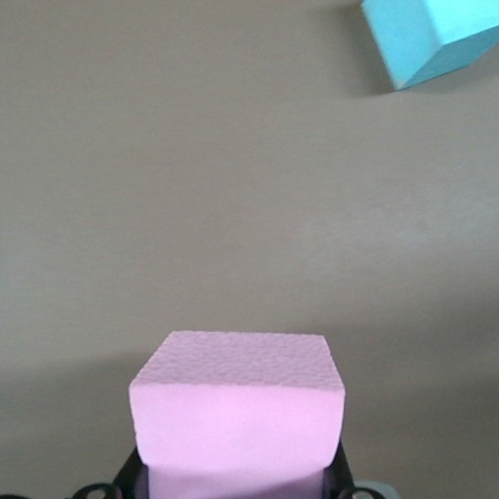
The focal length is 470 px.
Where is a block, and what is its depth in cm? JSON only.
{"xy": [238, 411], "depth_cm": 12.4}
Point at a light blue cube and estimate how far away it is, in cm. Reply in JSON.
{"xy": [428, 39], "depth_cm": 26.0}
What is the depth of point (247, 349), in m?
0.159
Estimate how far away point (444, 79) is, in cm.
31.0
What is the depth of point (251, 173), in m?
0.289
